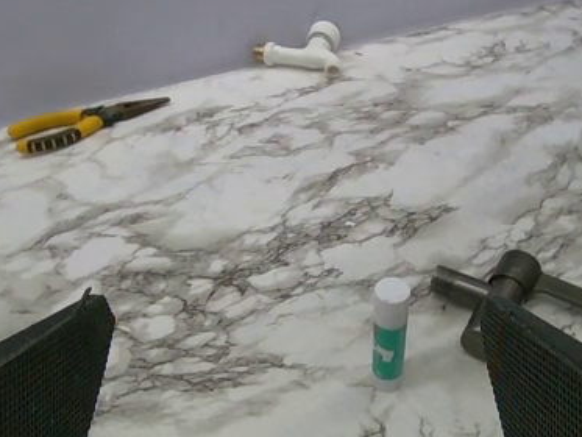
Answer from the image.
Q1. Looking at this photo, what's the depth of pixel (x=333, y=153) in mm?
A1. The estimated depth of pixel (x=333, y=153) from the camera is 583 millimetres.

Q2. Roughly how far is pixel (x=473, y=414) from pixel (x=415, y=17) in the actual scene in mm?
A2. The Euclidean distance from pixel (x=473, y=414) to pixel (x=415, y=17) measures 591 millimetres.

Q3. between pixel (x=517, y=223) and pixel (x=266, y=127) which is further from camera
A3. Of pixel (x=517, y=223) and pixel (x=266, y=127), the more remote from the camera is pixel (x=266, y=127).

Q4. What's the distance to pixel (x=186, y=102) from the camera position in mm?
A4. Pixel (x=186, y=102) sits 678 millimetres from the camera.

